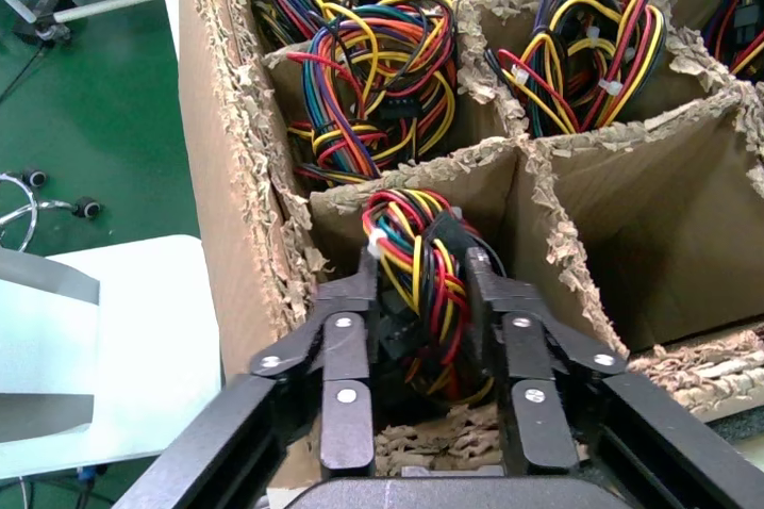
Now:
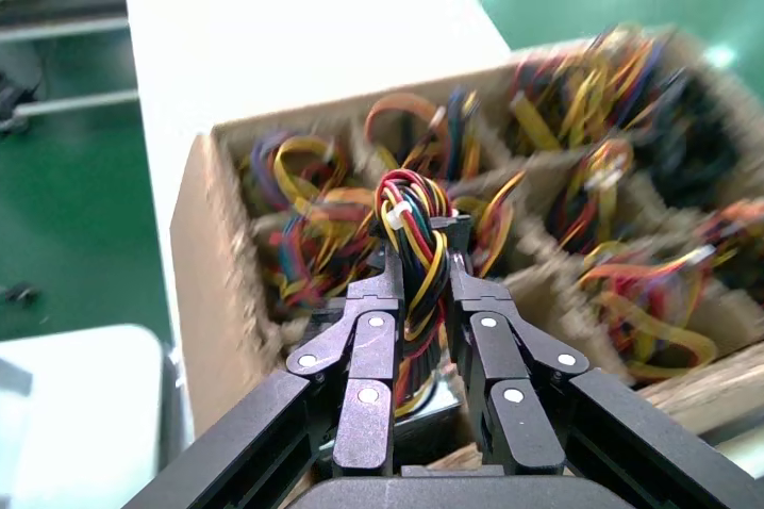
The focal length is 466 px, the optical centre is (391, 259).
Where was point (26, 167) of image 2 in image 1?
[74, 79]
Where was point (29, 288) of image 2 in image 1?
[91, 202]
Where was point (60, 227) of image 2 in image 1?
[112, 140]
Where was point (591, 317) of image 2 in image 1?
out of view
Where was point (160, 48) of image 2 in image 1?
out of view
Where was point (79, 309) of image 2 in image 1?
[139, 221]
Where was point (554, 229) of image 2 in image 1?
[717, 54]
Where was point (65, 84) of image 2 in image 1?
out of view
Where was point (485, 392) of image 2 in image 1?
on the gripper
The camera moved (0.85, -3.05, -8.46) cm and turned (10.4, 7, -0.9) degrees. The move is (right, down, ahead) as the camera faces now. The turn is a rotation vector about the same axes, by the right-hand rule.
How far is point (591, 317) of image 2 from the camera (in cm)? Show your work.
In image 1: out of view, so can't triangulate
Depth ≈ 27.5 cm
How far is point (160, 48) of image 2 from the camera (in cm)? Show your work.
In image 1: out of view, so can't triangulate
Depth ≈ 69.6 cm
